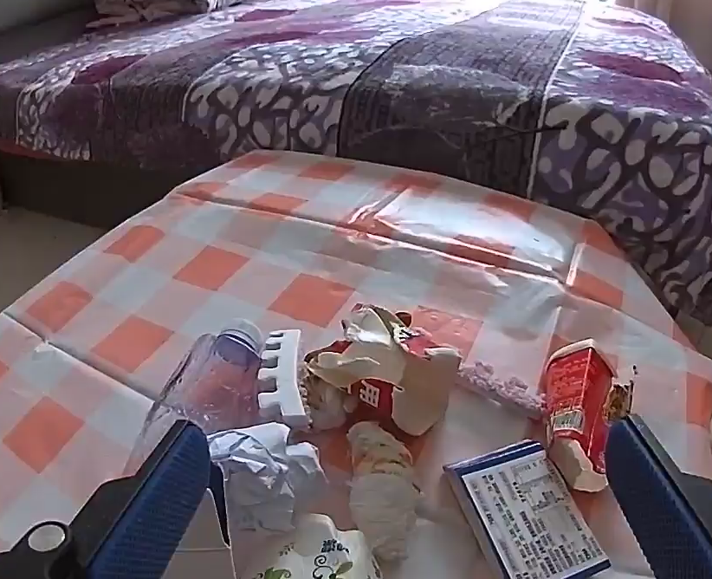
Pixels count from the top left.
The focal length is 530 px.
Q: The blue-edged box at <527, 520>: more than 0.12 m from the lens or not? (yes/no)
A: Yes
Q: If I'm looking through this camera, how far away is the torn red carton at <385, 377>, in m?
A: ~0.31 m
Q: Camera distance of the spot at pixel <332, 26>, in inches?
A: ~42 in
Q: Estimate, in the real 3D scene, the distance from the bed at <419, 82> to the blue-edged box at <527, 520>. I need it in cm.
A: ~57 cm
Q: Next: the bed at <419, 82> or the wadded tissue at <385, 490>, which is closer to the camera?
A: The wadded tissue
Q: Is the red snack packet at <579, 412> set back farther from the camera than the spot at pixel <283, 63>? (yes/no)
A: No
